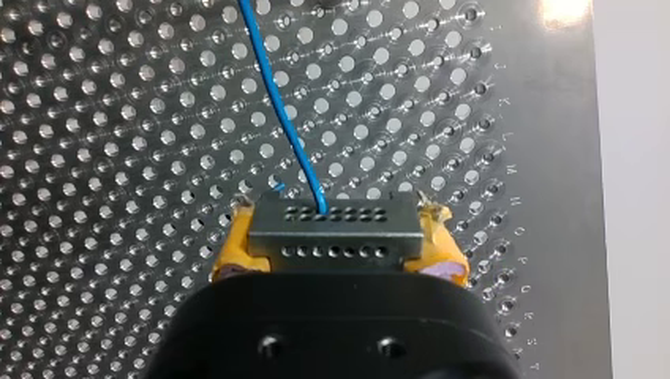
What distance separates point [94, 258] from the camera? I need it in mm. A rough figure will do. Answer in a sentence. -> I'd say 338mm.
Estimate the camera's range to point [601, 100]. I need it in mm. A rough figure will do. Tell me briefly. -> Around 274mm.
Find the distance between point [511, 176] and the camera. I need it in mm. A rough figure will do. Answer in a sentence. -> The depth is 285mm.
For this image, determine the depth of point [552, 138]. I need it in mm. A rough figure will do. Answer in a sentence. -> Point [552, 138] sits about 275mm away.
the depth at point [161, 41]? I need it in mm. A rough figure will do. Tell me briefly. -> 284mm or so.
